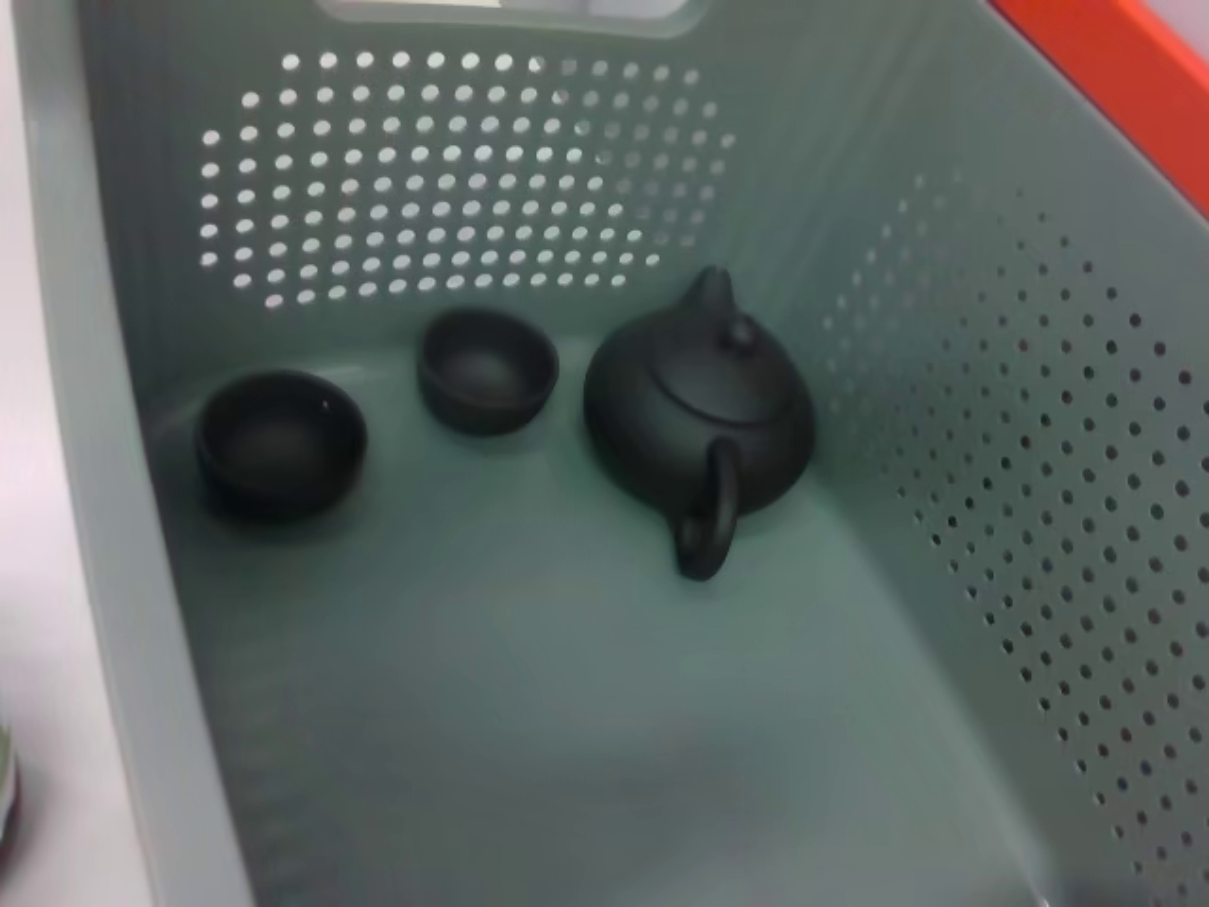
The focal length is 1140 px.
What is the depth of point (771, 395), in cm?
40.3
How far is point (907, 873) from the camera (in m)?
0.35
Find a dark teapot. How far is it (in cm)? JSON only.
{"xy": [699, 410], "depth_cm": 39.0}
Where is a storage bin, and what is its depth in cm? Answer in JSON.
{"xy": [456, 690], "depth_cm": 34.8}
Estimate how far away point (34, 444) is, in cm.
34.5
